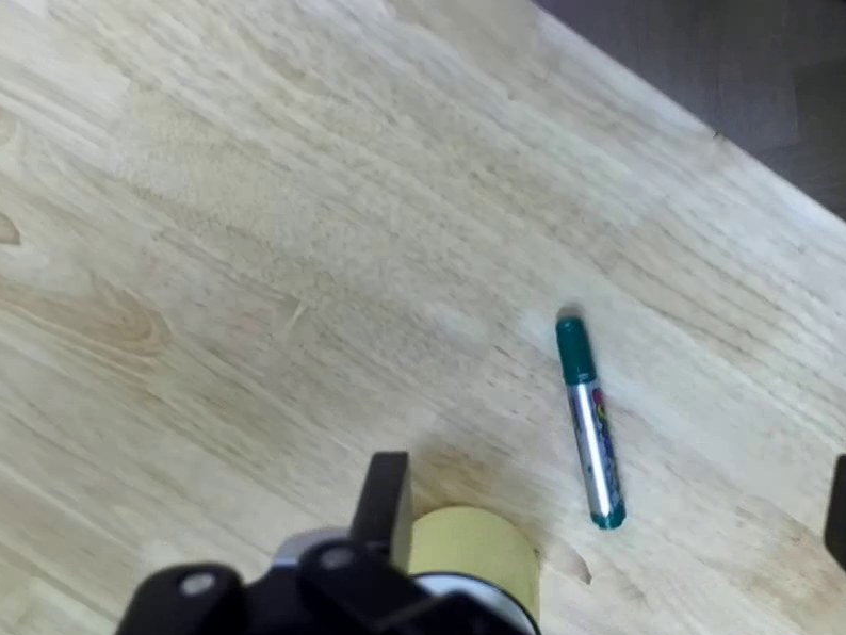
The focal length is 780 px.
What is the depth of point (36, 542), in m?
0.488
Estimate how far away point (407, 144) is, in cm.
39.2
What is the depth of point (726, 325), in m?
0.404
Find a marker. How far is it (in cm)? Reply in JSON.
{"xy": [595, 421], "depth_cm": 40.9}
